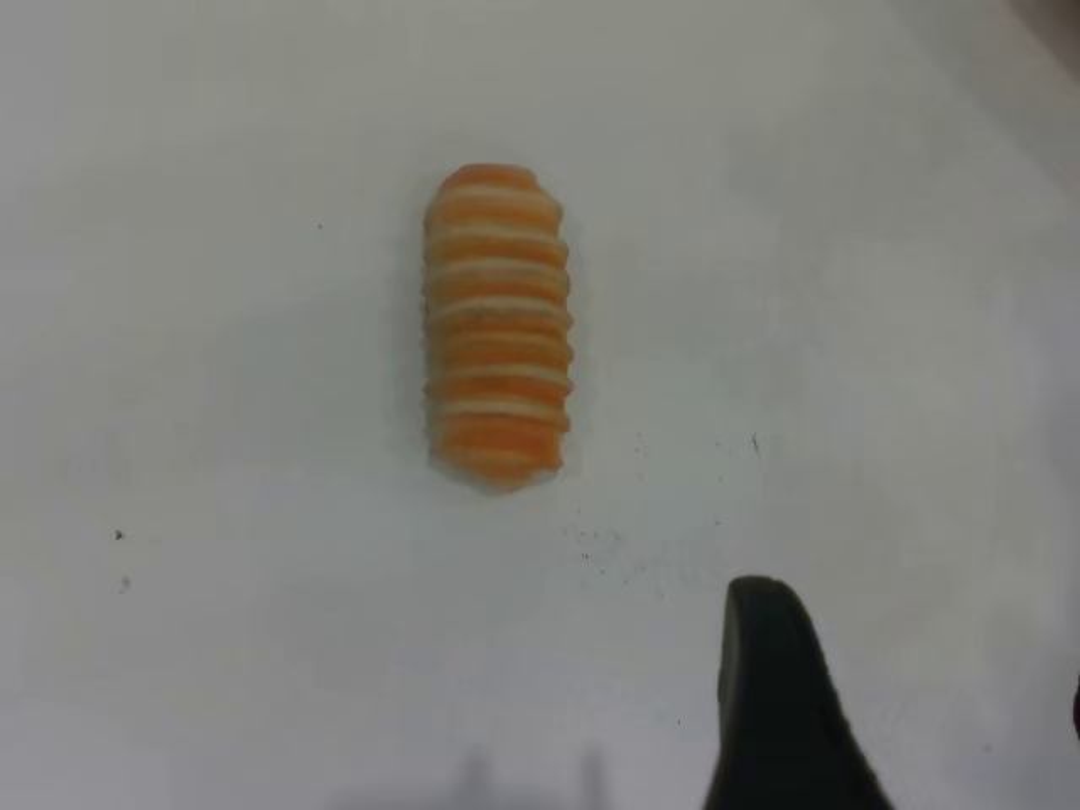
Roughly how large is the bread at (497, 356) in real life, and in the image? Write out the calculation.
Physical size: about 13.6 cm
Edges: (495, 164), (500, 488)
Size in the image = sqrt((500 - 495)^2 + (488 - 164)^2) = 324 px
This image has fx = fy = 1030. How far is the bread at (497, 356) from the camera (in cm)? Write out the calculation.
Depth = focal length * physical size / size in the image = 1030 * 13.6 / 324 = 43.2 cm
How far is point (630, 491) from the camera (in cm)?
43.2
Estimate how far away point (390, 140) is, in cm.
48.3
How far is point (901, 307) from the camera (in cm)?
47.3
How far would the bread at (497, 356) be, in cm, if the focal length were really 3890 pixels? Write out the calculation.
Depth = focal length * physical size / size in the image = 3890 * 13.6 / 324 = 163.3 cm
